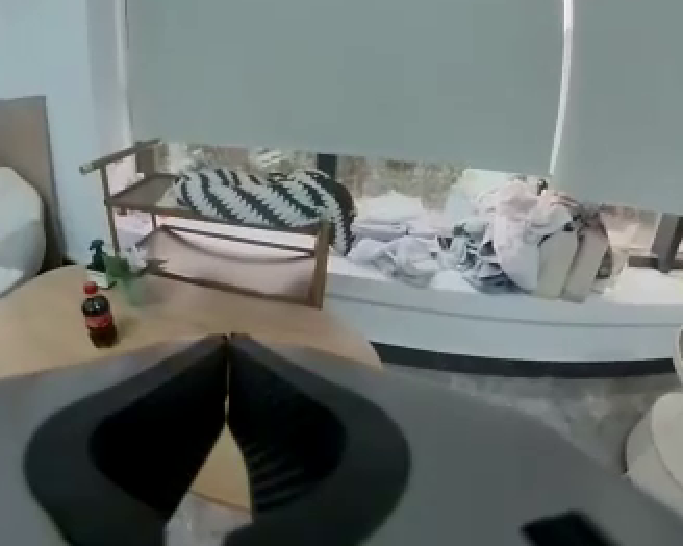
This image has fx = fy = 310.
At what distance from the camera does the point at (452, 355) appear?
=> Roughly 130.5 centimeters.
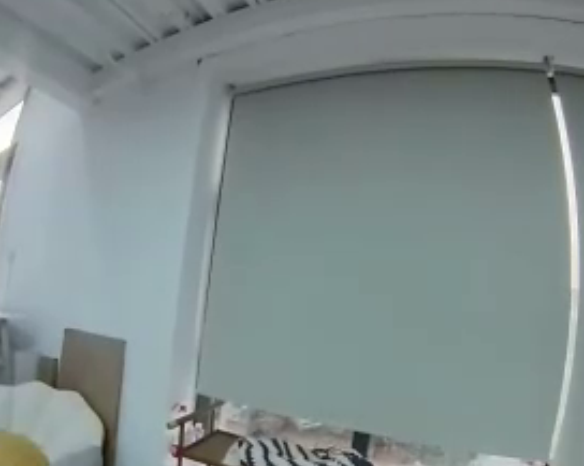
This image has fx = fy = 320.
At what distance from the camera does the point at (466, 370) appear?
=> Roughly 118.2 centimeters.
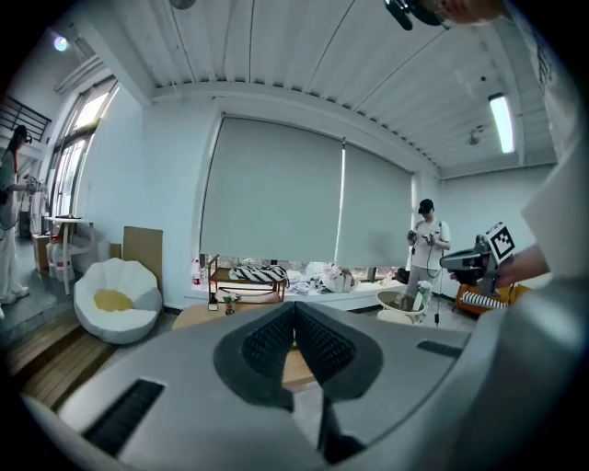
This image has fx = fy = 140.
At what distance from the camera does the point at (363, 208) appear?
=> Roughly 191.8 centimeters.
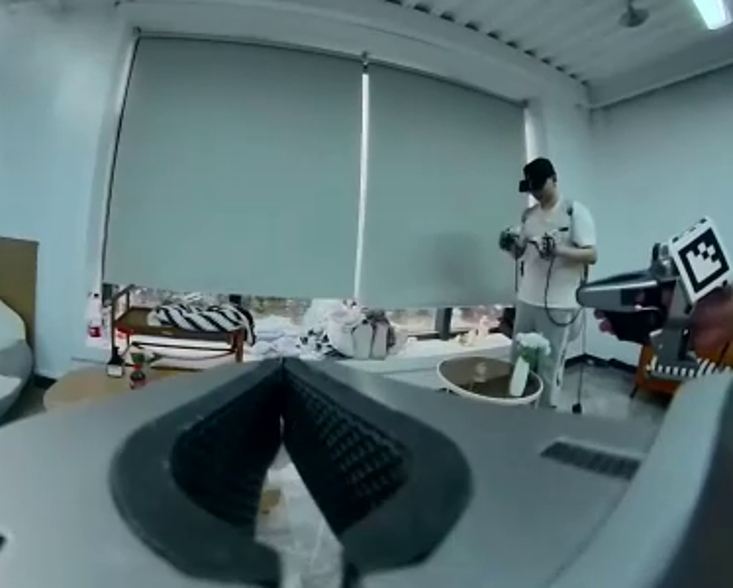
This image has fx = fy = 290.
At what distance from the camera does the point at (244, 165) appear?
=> Roughly 163.7 centimeters.
